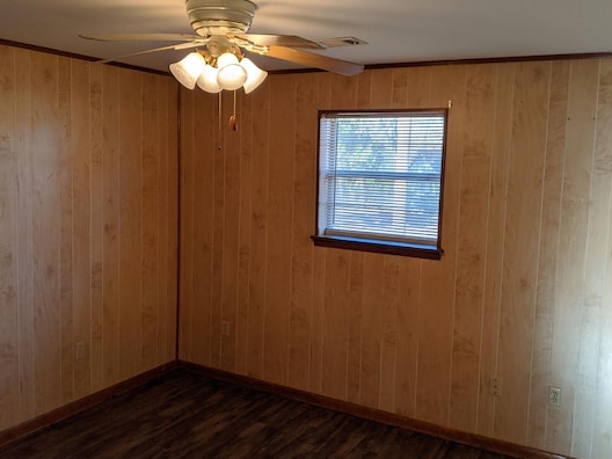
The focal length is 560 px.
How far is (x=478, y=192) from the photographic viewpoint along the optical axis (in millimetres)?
3542

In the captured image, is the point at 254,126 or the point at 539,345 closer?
the point at 539,345

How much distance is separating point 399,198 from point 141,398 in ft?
7.82

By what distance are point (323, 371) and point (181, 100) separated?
94.4 inches

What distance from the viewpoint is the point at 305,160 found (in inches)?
160

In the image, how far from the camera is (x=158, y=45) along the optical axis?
3.20 meters

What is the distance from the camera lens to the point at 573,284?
3342 millimetres

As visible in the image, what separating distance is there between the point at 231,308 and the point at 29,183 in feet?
5.80

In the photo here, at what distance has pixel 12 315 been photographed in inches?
137

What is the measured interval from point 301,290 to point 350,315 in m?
0.42

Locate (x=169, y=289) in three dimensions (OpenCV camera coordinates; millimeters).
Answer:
(-1125, 492, 4664)

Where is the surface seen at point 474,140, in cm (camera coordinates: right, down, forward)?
(105, -55, 353)

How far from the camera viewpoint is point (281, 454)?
349 centimetres

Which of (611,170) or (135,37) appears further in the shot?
(611,170)

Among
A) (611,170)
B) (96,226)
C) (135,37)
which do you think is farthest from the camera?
(96,226)

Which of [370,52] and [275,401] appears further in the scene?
[275,401]

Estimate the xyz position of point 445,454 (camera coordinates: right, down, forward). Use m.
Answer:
(0.86, 1.39, 3.54)

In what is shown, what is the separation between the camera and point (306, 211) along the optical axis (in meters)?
4.09

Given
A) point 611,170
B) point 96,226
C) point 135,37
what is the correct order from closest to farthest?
point 135,37
point 611,170
point 96,226

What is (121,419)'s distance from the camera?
386cm

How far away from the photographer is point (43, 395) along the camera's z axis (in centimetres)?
371

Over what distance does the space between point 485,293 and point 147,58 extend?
269 centimetres

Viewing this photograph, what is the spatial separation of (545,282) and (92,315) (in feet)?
9.92
